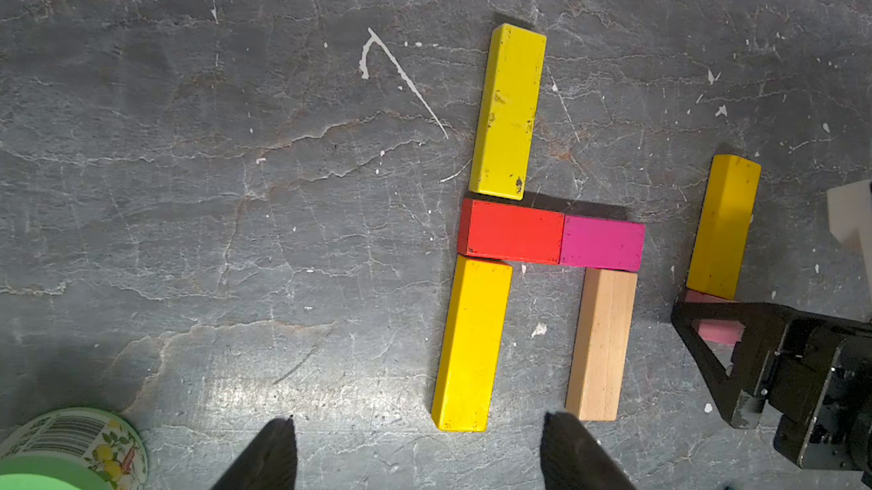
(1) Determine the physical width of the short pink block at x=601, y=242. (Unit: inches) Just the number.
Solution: 1.1
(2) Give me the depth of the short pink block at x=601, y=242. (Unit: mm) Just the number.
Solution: 263
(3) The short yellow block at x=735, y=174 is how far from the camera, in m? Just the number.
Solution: 0.295
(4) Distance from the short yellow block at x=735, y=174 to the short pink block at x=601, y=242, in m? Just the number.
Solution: 0.116
